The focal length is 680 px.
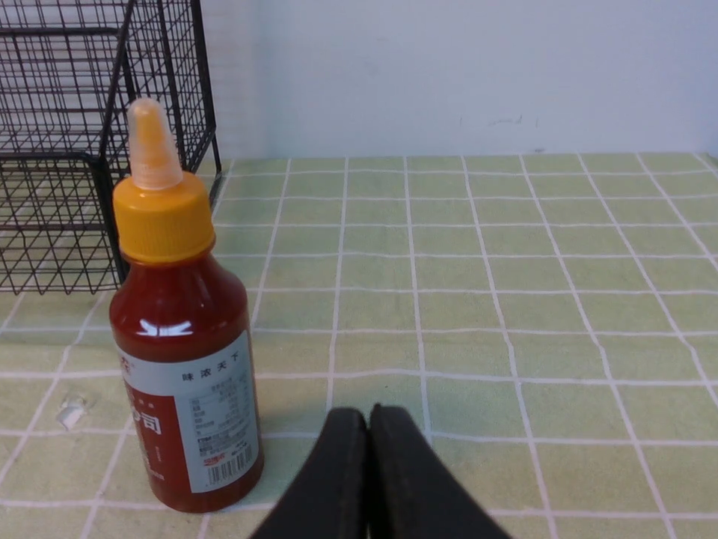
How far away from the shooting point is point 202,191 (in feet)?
0.775

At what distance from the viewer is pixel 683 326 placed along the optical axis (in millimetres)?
402

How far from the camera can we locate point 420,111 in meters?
0.579

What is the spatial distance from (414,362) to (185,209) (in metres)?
0.184

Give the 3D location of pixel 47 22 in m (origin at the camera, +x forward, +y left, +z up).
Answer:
(0.546, 0.250, 0.198)

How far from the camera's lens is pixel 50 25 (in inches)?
21.53

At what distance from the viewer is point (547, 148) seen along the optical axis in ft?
1.962

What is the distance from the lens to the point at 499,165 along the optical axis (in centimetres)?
58.1

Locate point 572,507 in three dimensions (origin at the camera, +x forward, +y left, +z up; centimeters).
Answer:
(29.7, -9.3, -10.4)

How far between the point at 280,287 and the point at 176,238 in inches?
8.10

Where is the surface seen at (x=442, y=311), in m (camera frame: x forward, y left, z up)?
(0.413, -0.051, -0.025)

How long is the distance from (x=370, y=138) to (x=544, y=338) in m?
0.271

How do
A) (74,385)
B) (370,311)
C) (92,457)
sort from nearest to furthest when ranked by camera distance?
1. (92,457)
2. (74,385)
3. (370,311)

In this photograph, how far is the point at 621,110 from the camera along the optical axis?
57.8cm

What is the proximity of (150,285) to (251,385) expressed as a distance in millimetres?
67

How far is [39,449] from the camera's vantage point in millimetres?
325

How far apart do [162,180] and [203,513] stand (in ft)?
0.500

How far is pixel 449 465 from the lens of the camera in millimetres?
315

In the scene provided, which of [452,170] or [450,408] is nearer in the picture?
[450,408]

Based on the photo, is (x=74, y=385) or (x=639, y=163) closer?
(x=74, y=385)

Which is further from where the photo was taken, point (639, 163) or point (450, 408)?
point (639, 163)

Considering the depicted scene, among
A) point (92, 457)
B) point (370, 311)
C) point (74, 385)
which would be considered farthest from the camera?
point (370, 311)

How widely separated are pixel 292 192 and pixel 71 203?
17.3 cm
